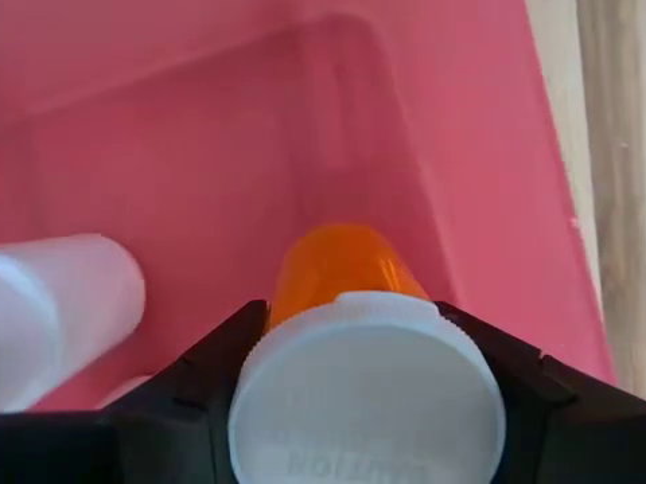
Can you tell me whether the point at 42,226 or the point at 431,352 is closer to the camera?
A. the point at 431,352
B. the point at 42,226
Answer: A
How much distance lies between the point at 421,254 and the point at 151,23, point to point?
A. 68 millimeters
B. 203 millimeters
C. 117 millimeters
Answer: C
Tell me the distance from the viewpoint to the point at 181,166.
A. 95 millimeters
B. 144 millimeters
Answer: B
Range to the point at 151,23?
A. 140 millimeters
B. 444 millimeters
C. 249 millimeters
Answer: A
